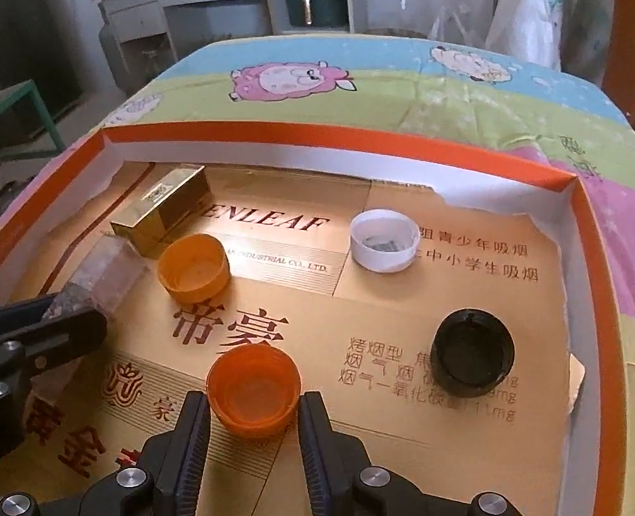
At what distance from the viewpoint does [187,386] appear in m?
0.134

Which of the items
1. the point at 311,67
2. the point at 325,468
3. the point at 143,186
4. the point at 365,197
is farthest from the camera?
the point at 311,67

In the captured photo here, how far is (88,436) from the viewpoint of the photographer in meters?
0.121

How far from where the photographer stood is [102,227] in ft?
0.660

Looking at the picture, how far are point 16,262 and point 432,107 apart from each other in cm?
31.2

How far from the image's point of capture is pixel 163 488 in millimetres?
64

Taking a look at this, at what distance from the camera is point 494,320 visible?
0.129m

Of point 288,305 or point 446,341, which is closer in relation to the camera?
point 446,341

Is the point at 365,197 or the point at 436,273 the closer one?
the point at 436,273

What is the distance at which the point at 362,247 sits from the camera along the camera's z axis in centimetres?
16.0

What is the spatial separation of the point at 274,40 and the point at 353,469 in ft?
1.662

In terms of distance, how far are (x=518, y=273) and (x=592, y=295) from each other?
37mm

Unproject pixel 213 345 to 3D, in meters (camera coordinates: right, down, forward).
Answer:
(-0.040, 0.034, 0.144)

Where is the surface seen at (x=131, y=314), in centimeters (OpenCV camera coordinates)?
(-8.2, 2.4, 15.8)

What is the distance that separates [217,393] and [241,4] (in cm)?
195.5

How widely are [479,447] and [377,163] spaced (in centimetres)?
14.6

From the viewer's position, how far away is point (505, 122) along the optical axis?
0.893 feet

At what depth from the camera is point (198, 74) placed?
38.8cm

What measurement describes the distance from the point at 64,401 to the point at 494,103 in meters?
0.368

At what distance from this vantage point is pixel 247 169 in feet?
0.750

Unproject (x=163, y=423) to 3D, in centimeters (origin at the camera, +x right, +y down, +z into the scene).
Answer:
(-5.6, 6.0, 12.5)

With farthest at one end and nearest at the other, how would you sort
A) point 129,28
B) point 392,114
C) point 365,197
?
1. point 129,28
2. point 392,114
3. point 365,197

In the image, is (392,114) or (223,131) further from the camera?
(392,114)
